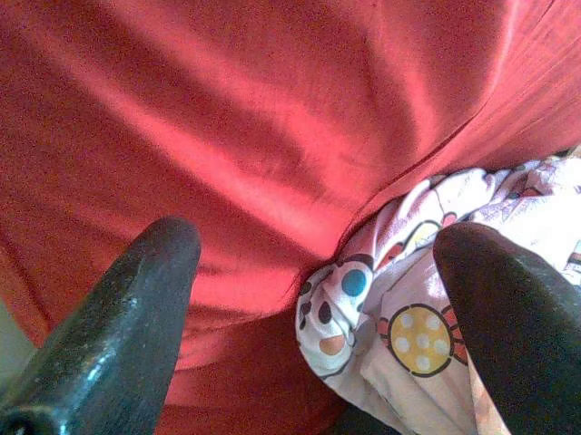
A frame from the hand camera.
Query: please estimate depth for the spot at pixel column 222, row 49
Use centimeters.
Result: Estimated at 11.2 cm.
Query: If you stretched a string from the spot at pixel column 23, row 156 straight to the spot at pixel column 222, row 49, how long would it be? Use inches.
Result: Just about 3.0 in.
